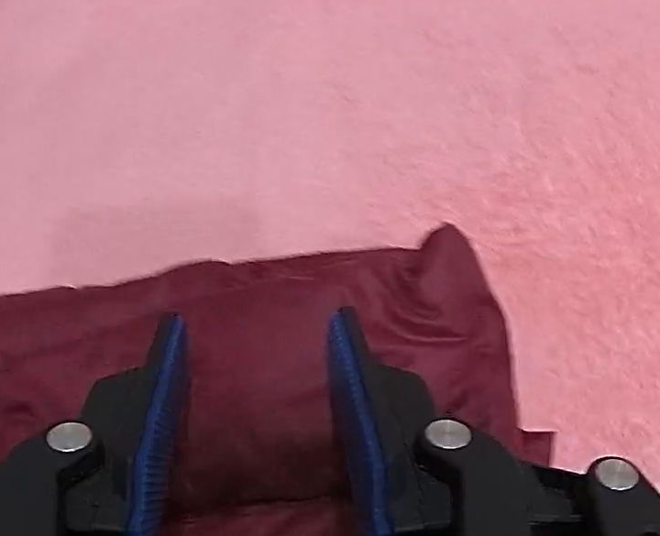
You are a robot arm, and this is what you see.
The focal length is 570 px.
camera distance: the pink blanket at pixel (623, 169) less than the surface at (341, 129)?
Yes

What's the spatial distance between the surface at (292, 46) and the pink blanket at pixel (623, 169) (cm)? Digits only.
19.1

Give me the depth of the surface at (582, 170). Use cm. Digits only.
21.8

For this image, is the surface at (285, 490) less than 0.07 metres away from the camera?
No

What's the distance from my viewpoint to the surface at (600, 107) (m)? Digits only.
0.238

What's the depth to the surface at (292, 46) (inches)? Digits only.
12.0

